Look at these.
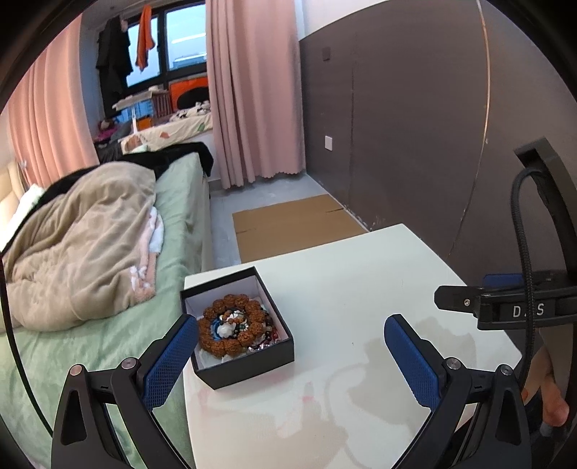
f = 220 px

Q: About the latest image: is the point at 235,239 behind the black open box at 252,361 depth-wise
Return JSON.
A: {"answer": true}
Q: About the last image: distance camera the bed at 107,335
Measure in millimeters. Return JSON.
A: {"answer_mm": 249}
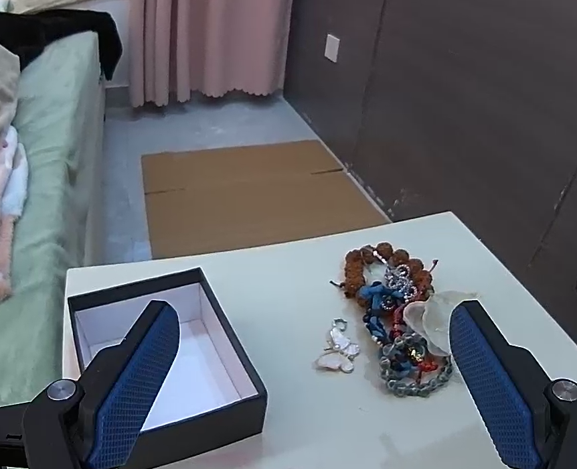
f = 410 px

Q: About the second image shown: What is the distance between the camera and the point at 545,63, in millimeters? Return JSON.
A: {"answer_mm": 611}
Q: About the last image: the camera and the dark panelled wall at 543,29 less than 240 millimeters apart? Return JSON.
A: {"answer": false}
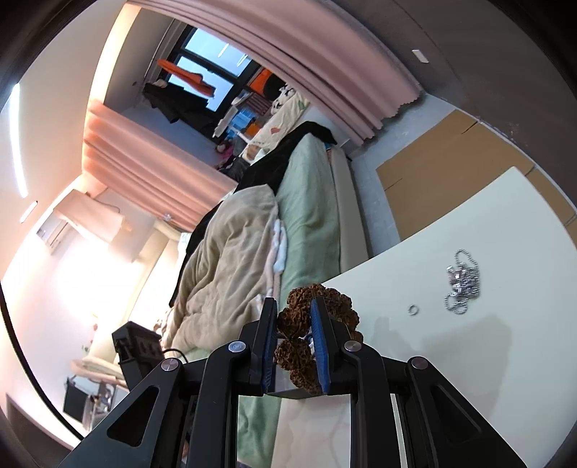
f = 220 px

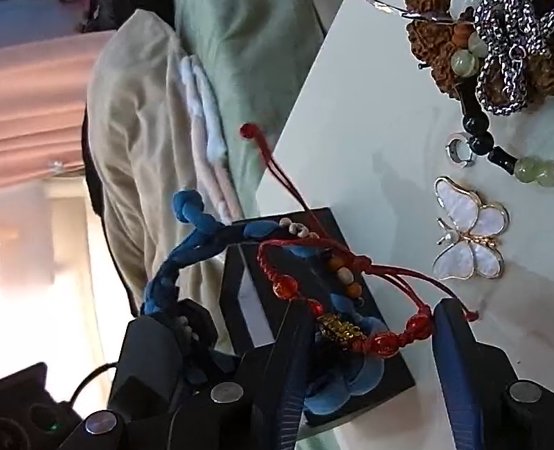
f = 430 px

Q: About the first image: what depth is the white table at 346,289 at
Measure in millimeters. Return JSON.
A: {"answer_mm": 314}
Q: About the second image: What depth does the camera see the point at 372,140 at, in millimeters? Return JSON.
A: {"answer_mm": 1230}
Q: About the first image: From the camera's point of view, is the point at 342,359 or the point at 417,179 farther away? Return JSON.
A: {"answer": "point at 417,179"}
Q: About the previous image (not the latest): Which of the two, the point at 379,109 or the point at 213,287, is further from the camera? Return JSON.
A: {"answer": "point at 379,109"}
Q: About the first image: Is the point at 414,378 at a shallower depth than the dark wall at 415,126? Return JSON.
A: {"answer": true}
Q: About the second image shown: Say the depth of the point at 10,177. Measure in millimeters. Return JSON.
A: {"answer_mm": 437}
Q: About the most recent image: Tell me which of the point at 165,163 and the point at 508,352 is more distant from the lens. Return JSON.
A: {"answer": "point at 165,163"}
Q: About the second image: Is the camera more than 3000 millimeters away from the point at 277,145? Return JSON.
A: {"answer": false}
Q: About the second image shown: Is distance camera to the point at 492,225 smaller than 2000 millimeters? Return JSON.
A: {"answer": true}
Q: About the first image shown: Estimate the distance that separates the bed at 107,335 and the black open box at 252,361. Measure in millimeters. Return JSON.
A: {"answer_mm": 267}
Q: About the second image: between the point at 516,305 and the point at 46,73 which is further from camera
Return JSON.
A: {"answer": "point at 46,73"}
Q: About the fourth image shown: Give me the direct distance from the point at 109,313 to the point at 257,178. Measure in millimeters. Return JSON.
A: {"answer_mm": 2088}
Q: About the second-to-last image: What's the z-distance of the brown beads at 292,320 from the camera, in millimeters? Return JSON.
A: {"answer_mm": 121}
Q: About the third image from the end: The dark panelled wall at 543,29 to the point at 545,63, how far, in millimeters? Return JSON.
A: {"answer_mm": 68}
